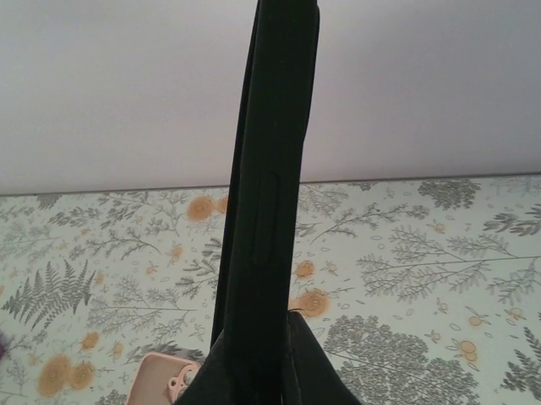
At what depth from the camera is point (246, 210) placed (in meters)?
0.068

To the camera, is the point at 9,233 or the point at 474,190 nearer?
the point at 474,190

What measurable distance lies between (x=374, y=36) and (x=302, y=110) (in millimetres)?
248

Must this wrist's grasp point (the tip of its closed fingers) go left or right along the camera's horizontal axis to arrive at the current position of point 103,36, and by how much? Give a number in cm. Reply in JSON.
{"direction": "left", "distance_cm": 15.1}

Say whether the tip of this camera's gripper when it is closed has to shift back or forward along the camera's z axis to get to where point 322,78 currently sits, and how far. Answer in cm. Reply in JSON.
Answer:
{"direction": "forward", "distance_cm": 22.9}

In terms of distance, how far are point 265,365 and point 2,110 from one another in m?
0.531

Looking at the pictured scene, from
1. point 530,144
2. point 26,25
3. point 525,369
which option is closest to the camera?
point 525,369

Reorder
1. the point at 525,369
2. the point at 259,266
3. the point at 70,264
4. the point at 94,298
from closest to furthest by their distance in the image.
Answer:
the point at 259,266, the point at 525,369, the point at 94,298, the point at 70,264

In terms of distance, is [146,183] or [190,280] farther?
[146,183]

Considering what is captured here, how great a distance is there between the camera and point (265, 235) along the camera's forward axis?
0.221 feet

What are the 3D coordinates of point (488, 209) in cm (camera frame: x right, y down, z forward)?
(21.9, 0.7, 37.0)

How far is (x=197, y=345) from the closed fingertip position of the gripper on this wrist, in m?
0.323

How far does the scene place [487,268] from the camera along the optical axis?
34.1 centimetres

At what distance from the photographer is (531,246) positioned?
13.37 inches

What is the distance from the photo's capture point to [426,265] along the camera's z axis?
35.9cm

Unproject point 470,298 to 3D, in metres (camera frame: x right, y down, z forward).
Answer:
(0.181, 0.087, 0.331)

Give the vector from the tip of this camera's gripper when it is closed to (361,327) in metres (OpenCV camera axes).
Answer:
(0.087, 0.085, 0.251)

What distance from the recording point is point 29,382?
42.3 centimetres

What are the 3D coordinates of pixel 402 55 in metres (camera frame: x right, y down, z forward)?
(0.105, -0.117, 0.292)

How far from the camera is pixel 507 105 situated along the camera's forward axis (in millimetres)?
316

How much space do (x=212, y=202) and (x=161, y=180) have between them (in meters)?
0.092

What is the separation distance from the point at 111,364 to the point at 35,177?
0.359 metres

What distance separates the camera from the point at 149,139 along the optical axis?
444 millimetres

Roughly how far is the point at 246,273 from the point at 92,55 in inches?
14.16

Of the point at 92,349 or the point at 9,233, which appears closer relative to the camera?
the point at 92,349

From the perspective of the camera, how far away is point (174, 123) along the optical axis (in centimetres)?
41.0

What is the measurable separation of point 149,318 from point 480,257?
36.0 cm
